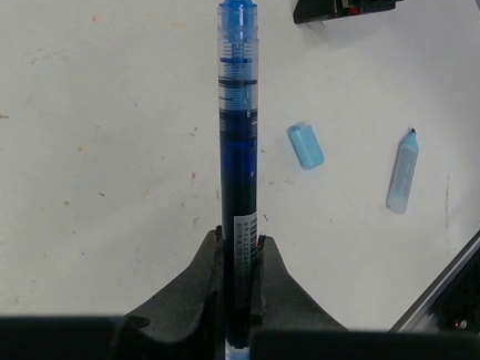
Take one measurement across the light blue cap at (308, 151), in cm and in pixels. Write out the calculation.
Actual size ≈ 4.4 cm
Edges: (297, 125), (315, 166)
Apparent size = sqrt((315 - 297)^2 + (166 - 125)^2) = 45 px
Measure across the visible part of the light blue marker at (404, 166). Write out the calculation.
Actual size ≈ 10.1 cm
Edges: (394, 212), (413, 130)
Apparent size = sqrt((413 - 394)^2 + (212 - 130)^2) = 84 px
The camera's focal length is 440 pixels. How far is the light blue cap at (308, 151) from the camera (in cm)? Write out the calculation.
Depth = focal length * actual size / apparent size = 440 * 4.4 / 45 = 43.0 cm
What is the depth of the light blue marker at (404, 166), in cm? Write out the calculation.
Depth = focal length * actual size / apparent size = 440 * 10.1 / 84 = 52.9 cm
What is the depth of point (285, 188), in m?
0.421
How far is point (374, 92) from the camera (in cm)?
49.2
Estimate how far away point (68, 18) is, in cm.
34.1
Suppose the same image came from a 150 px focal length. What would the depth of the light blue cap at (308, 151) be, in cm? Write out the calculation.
Depth = focal length * actual size / apparent size = 150 * 4.4 / 45 = 14.7 cm
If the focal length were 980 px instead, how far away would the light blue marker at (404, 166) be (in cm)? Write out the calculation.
Depth = focal length * actual size / apparent size = 980 * 10.1 / 84 = 117.8 cm
